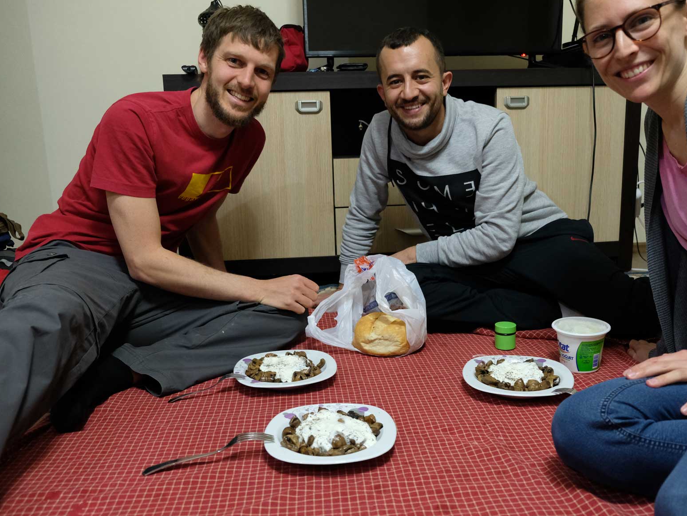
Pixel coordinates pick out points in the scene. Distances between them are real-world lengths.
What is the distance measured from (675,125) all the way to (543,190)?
1393 millimetres

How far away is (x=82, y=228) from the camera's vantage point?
1.52 meters

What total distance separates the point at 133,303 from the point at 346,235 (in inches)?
30.5

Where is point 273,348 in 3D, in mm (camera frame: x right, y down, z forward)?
(-182, 236, 1557)

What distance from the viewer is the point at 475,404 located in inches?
49.7

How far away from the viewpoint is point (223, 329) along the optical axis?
1.49m

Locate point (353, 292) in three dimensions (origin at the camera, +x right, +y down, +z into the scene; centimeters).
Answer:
(3, 10, 164)

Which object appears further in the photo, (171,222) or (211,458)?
(171,222)

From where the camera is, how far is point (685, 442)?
0.84 meters

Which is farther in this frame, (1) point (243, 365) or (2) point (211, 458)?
(1) point (243, 365)

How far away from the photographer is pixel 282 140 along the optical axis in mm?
2297

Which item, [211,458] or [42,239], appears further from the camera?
[42,239]

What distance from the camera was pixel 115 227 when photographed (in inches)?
56.6

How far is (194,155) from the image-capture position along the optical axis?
155 cm

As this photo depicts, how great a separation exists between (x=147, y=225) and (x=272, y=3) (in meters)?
1.48

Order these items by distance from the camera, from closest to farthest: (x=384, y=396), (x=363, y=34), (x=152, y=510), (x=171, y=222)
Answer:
(x=152, y=510) → (x=384, y=396) → (x=171, y=222) → (x=363, y=34)

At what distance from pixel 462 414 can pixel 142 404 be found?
0.70m

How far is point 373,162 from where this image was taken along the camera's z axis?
6.37ft

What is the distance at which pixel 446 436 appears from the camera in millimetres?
1133

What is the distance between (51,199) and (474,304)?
75.5 inches

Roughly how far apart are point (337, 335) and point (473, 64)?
166cm

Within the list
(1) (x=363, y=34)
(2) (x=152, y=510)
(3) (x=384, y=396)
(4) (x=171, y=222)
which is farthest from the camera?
(1) (x=363, y=34)

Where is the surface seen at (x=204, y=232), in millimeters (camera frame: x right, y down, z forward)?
(-440, -82, 1895)
